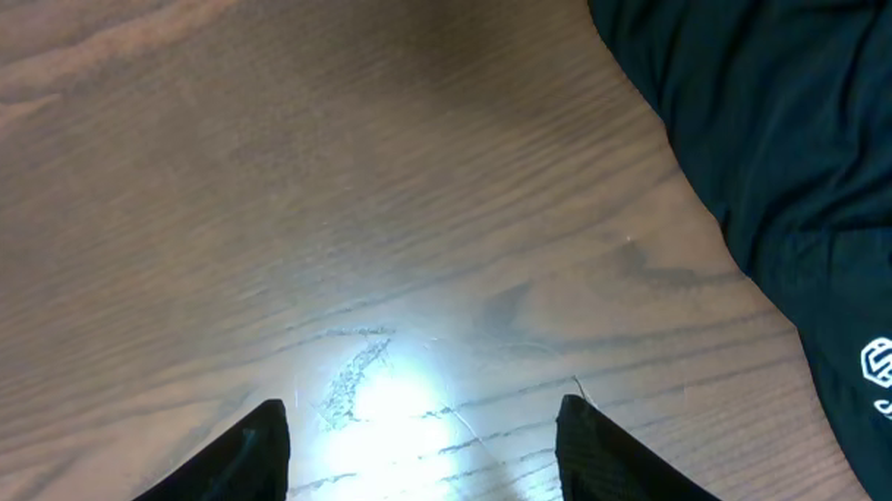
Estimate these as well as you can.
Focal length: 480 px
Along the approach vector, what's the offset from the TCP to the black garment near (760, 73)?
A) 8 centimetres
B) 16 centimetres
B) 16 centimetres
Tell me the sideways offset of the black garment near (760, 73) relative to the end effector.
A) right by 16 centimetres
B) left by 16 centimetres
A) right by 16 centimetres
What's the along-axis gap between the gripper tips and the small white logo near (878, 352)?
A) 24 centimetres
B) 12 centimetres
B) 12 centimetres
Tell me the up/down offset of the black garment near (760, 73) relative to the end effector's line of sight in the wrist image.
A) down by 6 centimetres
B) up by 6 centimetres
B) up by 6 centimetres
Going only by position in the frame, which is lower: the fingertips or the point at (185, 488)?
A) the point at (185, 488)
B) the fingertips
A) the point at (185, 488)
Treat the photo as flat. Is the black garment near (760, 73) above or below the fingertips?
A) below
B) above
B) above
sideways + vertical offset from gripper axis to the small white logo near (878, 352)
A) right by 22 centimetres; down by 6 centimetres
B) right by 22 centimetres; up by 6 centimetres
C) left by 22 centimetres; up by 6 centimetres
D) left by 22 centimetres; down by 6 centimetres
A) right by 22 centimetres; down by 6 centimetres
